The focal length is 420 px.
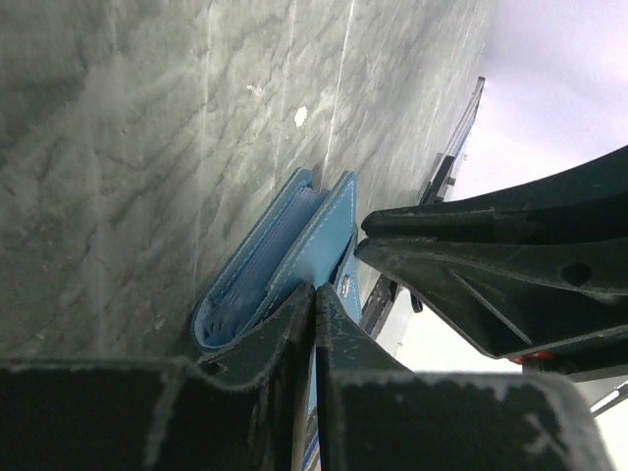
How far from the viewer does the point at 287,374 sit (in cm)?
8.3

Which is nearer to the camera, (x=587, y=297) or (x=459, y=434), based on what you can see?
(x=459, y=434)

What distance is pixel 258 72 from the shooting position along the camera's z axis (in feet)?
0.353

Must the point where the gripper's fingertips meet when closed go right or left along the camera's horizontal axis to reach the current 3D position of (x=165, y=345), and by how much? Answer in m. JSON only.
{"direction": "left", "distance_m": 0.038}

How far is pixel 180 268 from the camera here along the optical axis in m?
0.106

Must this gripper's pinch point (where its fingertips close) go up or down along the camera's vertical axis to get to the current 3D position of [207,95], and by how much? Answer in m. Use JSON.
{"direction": "up", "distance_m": 0.049}

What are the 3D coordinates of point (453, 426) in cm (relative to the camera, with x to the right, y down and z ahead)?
(1.0, 1.4, 3.1)

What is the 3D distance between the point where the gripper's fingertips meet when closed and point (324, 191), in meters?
0.036

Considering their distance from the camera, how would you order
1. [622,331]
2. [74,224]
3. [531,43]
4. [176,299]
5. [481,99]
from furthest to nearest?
[481,99], [531,43], [622,331], [176,299], [74,224]

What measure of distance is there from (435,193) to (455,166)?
6.39 inches

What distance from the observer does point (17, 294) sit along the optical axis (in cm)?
6.9

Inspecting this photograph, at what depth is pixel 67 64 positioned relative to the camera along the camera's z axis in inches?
2.51

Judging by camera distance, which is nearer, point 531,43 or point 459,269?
point 459,269

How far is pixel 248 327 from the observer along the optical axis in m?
0.121

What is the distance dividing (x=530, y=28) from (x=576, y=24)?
0.179ft

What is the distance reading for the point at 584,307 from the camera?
0.494ft

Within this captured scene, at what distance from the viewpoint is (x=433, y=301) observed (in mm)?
184

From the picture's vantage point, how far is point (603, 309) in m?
0.144

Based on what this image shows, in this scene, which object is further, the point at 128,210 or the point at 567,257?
the point at 567,257

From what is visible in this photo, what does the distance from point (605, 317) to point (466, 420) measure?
145 millimetres

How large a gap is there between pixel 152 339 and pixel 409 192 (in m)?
0.298

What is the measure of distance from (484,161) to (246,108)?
0.695 meters

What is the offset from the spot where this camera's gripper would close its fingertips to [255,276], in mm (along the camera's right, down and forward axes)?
(-17, -6, -20)

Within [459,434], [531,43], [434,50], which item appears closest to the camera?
[459,434]

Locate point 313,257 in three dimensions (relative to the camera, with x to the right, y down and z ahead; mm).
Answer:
(0, 7, 140)

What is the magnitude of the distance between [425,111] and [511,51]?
37.9cm

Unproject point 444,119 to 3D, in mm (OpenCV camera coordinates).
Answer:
(127, -113, 408)
